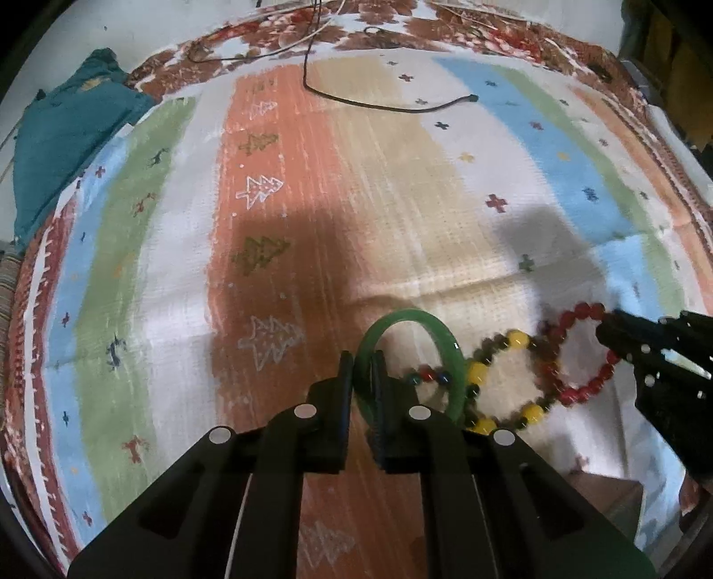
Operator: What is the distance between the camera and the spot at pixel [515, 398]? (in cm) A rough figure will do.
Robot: 15 cm
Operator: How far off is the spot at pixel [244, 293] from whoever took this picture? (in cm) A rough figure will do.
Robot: 17 cm
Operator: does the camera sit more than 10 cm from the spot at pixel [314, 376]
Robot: yes
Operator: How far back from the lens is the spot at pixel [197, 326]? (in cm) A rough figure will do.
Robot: 16 cm
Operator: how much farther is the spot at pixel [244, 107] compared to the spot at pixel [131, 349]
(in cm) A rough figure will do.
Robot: 10 cm
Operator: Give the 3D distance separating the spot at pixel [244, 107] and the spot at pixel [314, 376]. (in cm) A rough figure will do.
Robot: 32 cm
